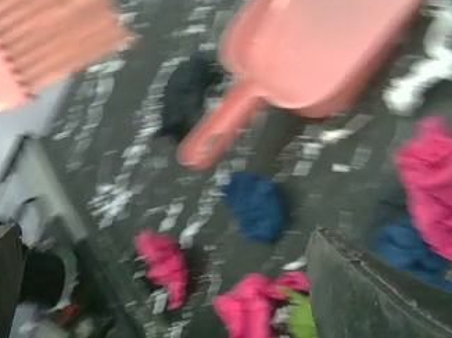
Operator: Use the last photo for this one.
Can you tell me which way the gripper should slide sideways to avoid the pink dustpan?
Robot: left
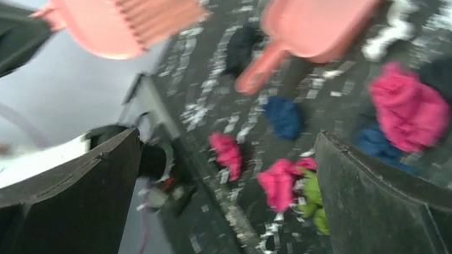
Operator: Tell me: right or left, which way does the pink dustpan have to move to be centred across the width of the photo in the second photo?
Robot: left
